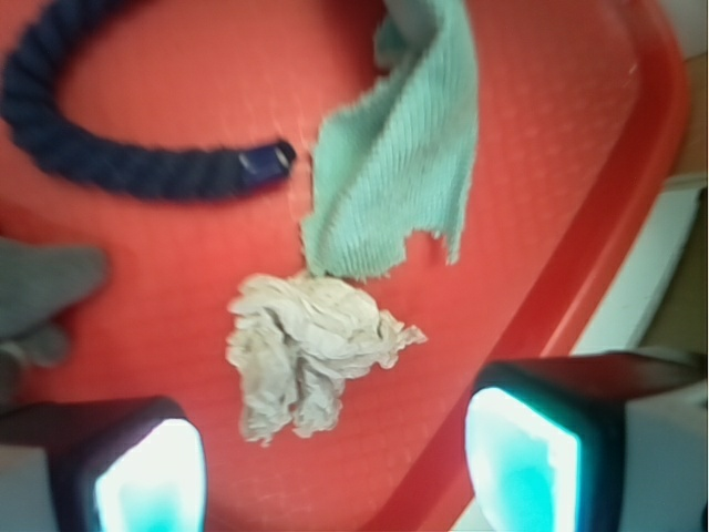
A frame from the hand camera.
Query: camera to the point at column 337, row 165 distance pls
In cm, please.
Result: 12.0
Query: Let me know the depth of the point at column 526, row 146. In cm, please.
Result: 13.6
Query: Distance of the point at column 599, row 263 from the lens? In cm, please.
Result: 12.7
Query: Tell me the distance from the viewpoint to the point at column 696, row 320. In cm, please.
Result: 13.5
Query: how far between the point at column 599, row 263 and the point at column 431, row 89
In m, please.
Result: 0.092
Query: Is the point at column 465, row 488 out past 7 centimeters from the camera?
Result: Yes
